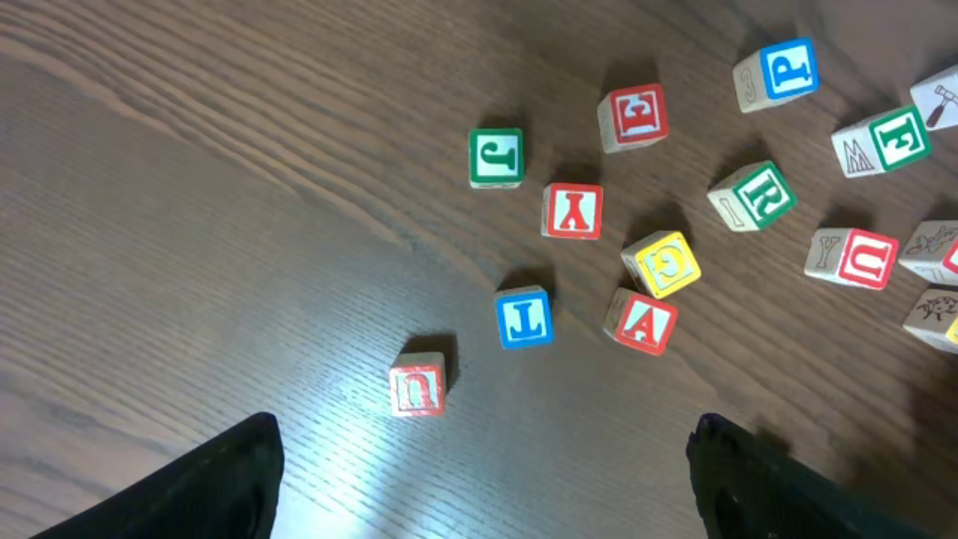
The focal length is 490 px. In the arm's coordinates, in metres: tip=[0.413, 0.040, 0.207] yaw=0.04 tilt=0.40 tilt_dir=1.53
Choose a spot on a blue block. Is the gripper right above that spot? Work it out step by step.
Blue block: at (786, 59)
Spot straight below the gripper: (470, 305)
Offset right in the picture ≈ 0.176 m
Offset up in the picture ≈ 0.143 m
Picture right, in the arm's axes = (cos(yaw), sin(yaw)) = (cos(0.04), sin(0.04)) = (0.999, 0.040)
Picture up, in the arm's axes = (-sin(yaw), cos(yaw)) = (-0.040, 0.999)
Move = offset right × picture right + offset up × picture up = 0.176 × (0.999, 0.040) + 0.143 × (-0.040, 0.999) = (0.170, 0.150) m
Goal = tip + move = (0.413, 0.040) + (0.170, 0.150) = (0.583, 0.190) m
Distance to move = √(0.170² + 0.150²) = 0.227 m
Lined up (within 0.02 m)? 0.227 ≥ 0.02, so no
